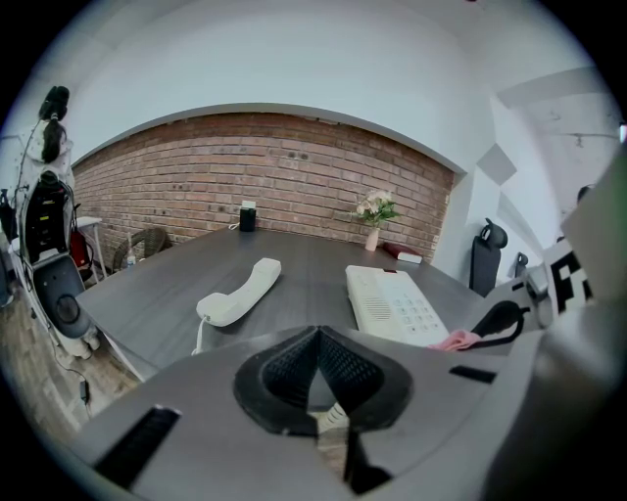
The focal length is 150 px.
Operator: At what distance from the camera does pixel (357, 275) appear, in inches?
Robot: 11.4 in
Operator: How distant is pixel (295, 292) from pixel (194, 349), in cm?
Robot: 20.9 cm
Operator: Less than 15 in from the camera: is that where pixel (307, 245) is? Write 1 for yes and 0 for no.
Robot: 0
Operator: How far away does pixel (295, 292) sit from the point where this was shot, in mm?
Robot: 307 mm
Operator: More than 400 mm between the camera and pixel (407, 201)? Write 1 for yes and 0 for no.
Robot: 1
